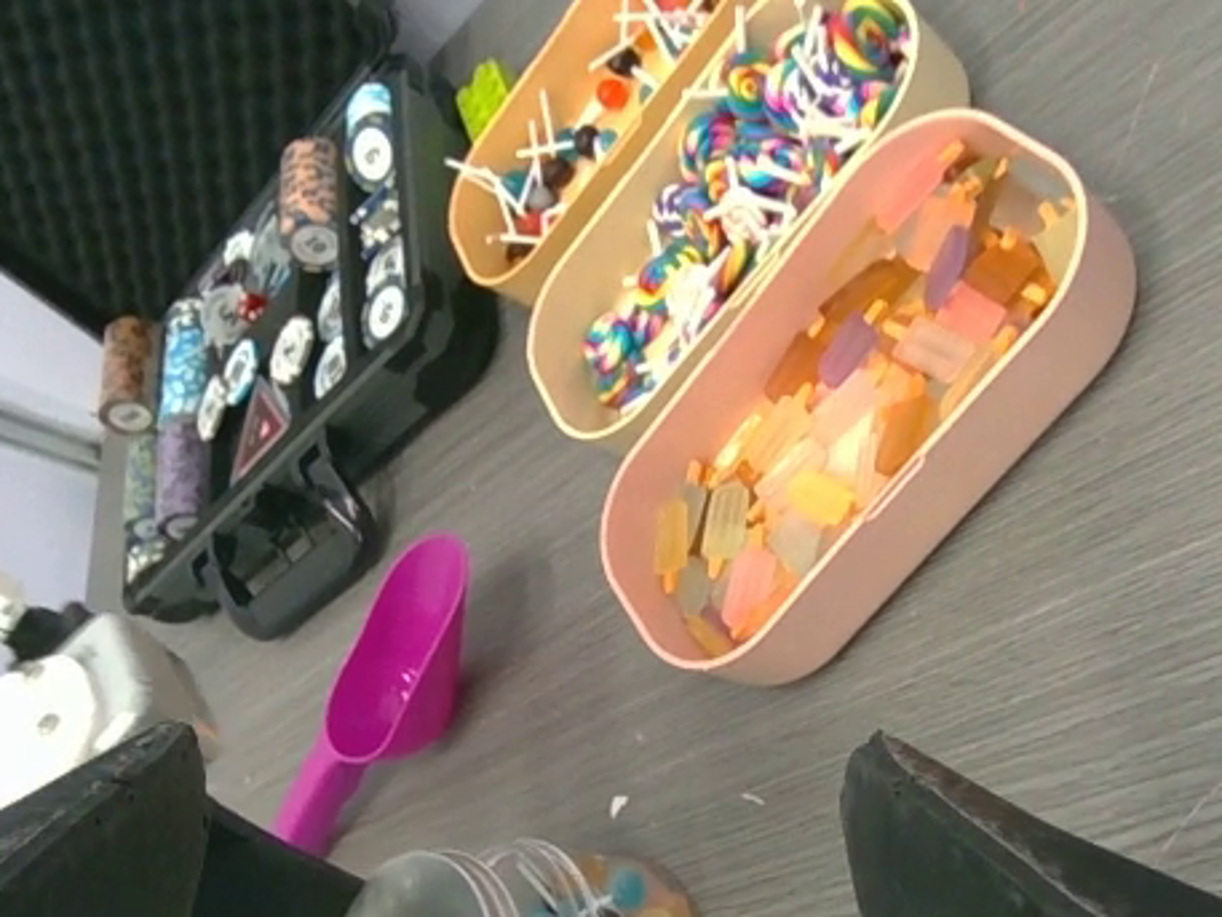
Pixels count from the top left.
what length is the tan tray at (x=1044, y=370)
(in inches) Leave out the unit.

7.5

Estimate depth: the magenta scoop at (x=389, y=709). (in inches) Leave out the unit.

21.3

